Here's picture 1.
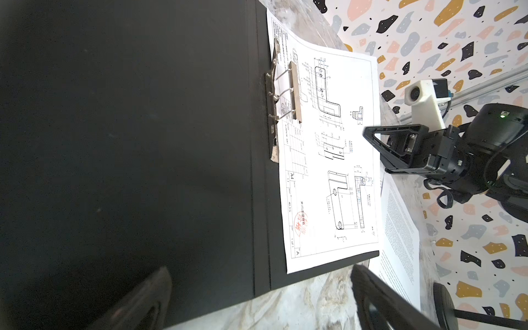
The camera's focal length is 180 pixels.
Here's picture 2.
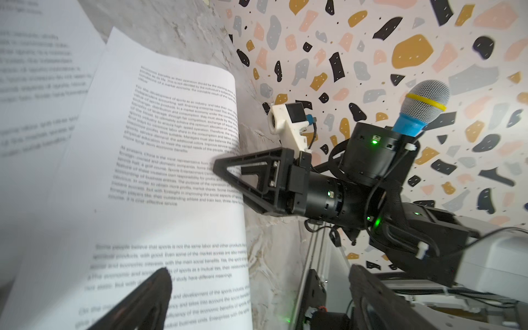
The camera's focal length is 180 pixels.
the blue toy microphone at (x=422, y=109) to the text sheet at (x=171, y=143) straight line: 0.33 m.
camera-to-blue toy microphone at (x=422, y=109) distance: 0.25 m.
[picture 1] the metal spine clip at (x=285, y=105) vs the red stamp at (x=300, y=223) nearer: The red stamp.
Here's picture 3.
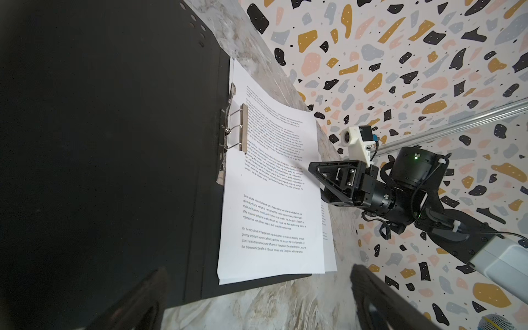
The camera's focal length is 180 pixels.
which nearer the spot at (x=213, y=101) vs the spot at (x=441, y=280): The spot at (x=213, y=101).
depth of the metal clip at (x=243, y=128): 0.24 m.
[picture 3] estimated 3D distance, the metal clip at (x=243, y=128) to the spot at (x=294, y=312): 0.25 m.
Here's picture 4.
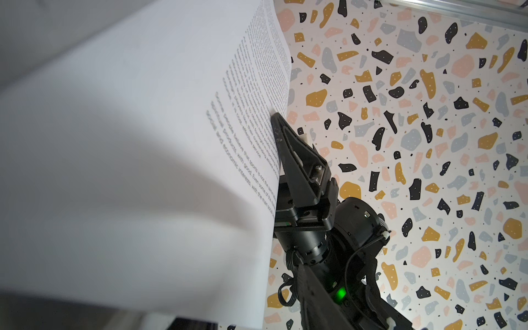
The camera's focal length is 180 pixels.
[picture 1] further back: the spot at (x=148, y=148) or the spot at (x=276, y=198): The spot at (x=276, y=198).
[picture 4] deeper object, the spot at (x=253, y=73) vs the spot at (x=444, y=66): The spot at (x=444, y=66).
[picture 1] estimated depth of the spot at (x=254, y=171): 0.16 m.
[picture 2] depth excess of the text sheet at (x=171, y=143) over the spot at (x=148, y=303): 0.12 m.
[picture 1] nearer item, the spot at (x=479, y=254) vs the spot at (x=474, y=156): The spot at (x=474, y=156).
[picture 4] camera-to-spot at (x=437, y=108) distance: 0.51 m.
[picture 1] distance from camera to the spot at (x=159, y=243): 0.10 m.
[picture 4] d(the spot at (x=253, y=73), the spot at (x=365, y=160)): 0.47 m.
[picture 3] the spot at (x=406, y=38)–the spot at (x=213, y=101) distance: 0.53 m.
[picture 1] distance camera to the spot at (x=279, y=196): 0.17 m.
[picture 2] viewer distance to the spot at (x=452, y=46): 0.35 m.
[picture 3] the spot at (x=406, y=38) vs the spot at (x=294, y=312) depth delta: 0.19 m.
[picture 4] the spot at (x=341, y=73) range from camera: 0.48 m.
